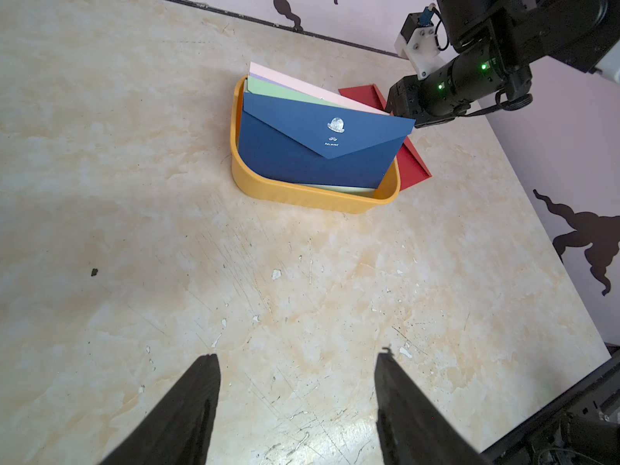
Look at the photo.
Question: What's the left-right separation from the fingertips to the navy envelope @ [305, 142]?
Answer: 17 mm right.

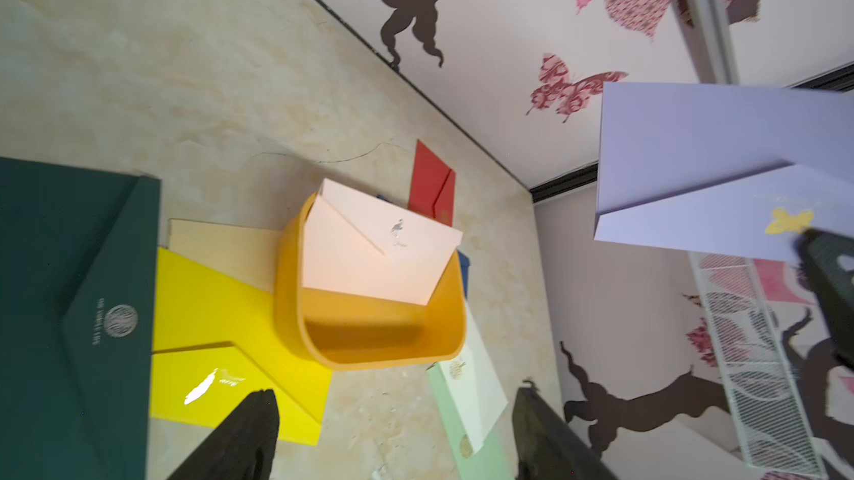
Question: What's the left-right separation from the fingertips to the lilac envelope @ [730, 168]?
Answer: 221 mm right.

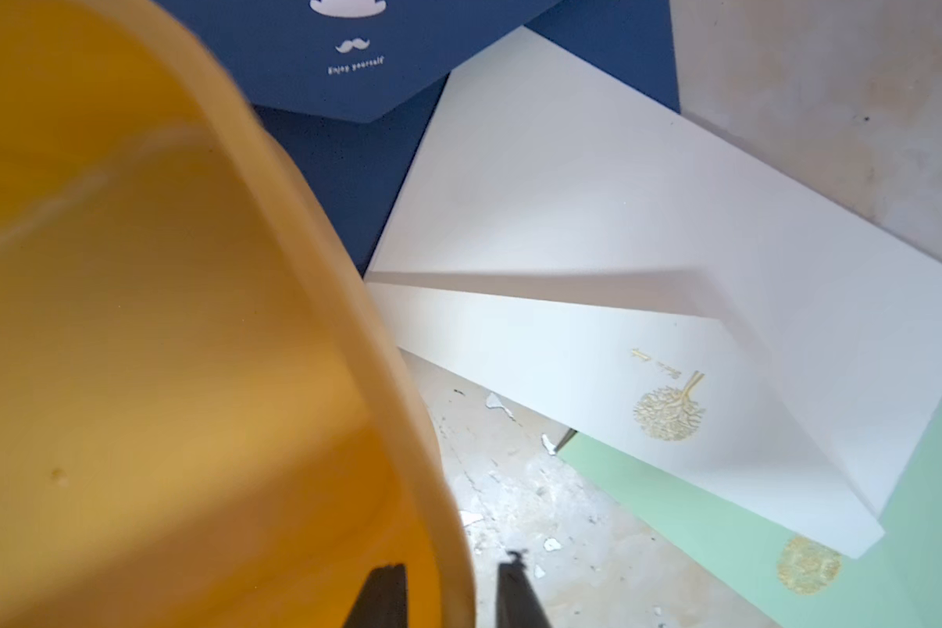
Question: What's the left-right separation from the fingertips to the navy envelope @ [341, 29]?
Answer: 31 mm left.

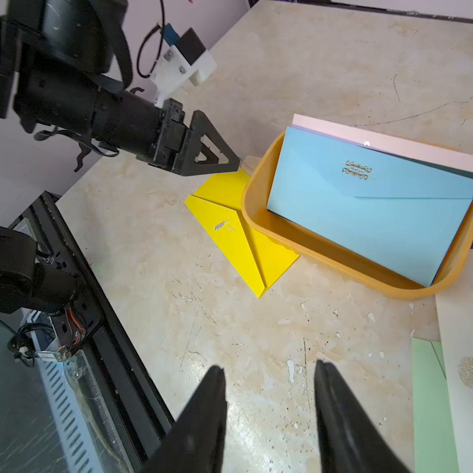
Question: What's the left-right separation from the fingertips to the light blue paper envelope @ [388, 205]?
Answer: 128 mm right.

